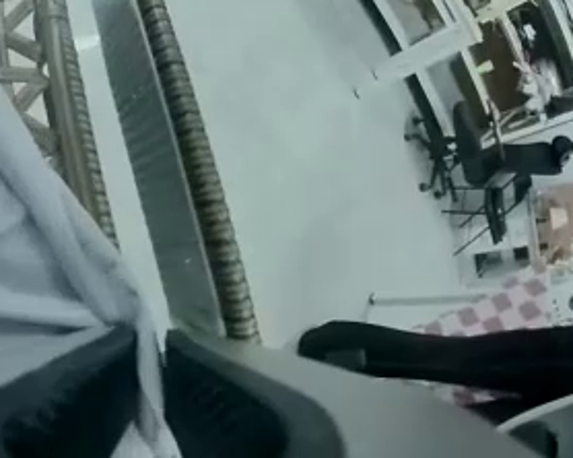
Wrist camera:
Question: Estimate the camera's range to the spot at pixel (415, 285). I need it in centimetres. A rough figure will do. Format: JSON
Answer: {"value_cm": 224}

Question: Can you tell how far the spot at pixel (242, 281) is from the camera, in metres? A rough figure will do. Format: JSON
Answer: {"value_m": 0.14}

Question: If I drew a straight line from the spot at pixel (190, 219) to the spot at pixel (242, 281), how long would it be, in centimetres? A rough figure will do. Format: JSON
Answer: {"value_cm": 4}

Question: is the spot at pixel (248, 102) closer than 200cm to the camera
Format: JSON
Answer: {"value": true}

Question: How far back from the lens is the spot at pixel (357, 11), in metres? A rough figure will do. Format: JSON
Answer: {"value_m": 2.39}

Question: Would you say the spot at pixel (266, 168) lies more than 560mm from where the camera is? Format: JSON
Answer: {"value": true}

